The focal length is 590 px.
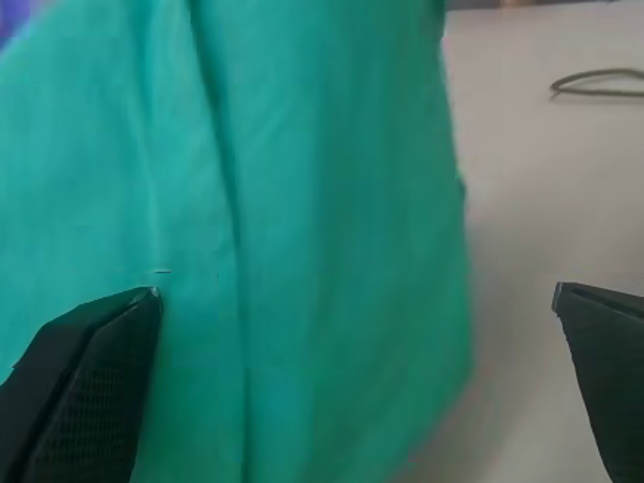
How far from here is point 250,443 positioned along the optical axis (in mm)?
94

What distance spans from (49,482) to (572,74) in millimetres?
458

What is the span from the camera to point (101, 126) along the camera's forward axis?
103 mm

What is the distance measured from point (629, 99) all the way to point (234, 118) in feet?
1.152

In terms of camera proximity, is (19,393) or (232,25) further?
(232,25)

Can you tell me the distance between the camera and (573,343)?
102mm

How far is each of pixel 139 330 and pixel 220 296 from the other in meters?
0.014

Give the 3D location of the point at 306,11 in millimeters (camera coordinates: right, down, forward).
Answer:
(-3, -39, 99)

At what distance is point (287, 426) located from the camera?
9.4 centimetres

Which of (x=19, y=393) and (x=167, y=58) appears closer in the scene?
(x=19, y=393)

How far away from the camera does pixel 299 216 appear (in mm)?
94

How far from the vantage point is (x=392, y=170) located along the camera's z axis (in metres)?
0.110

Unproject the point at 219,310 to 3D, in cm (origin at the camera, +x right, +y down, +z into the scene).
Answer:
(-1.7, 1.1, 9.5)

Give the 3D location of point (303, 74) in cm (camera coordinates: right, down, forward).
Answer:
(-0.3, -2.8, 9.7)

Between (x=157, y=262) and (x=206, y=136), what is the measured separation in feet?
0.074

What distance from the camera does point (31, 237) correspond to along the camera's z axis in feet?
0.335

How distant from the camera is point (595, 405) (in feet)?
0.309

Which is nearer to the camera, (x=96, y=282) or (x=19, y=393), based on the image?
(x=19, y=393)

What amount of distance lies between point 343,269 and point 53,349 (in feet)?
0.154

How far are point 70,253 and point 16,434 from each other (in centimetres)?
4.7

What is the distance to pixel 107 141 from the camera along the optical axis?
10.2cm
